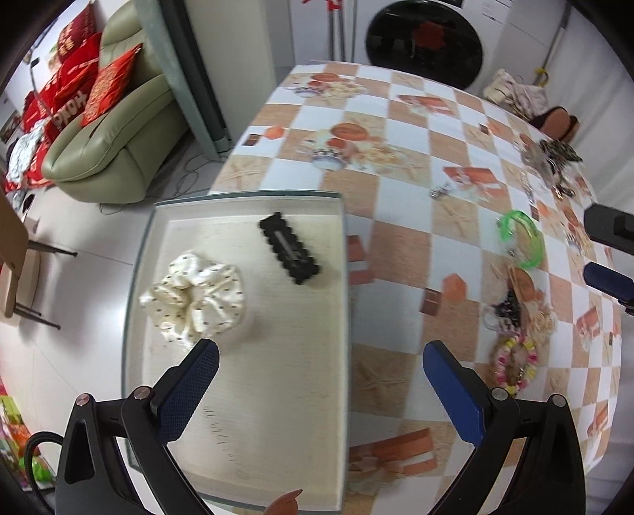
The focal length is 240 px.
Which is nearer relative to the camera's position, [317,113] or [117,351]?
[317,113]

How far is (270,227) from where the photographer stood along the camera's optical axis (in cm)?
23.9

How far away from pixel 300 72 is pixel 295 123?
18.5 cm

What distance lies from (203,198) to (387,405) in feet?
0.886

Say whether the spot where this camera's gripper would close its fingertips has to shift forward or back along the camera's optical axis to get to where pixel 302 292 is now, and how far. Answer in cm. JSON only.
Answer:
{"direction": "forward", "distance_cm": 9.2}

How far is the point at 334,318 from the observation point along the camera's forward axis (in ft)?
0.707

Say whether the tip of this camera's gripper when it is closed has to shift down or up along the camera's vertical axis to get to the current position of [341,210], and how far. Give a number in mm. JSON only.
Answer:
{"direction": "up", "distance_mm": 89}

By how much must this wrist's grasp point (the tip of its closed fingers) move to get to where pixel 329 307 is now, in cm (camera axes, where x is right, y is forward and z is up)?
(0.9, 8.8, 0.2)

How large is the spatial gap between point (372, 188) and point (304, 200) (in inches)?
3.41

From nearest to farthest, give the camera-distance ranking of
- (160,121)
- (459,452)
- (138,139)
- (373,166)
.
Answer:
1. (459,452)
2. (373,166)
3. (138,139)
4. (160,121)

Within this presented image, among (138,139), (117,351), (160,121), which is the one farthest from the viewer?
(117,351)

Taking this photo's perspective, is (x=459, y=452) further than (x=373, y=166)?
No

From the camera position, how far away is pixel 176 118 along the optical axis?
771 millimetres

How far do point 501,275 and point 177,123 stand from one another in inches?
47.76

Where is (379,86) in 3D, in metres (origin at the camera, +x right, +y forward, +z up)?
(0.108, 0.340, 0.334)

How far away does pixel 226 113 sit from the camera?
0.839 meters

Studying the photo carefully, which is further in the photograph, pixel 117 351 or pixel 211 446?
pixel 117 351

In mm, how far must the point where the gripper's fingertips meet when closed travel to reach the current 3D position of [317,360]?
84

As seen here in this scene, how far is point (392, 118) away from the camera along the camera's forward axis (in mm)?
310

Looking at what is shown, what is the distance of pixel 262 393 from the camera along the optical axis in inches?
7.52

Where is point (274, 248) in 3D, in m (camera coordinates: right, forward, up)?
(-0.044, 0.233, 0.021)

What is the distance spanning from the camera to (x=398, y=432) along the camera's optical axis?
18.1cm

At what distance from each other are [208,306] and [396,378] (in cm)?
17.8

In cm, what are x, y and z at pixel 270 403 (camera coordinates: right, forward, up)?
(-4.3, 18.8, -11.6)

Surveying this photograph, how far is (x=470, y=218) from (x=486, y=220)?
0.089ft

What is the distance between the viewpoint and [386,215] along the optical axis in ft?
0.831

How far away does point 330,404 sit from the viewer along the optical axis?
18.9 centimetres
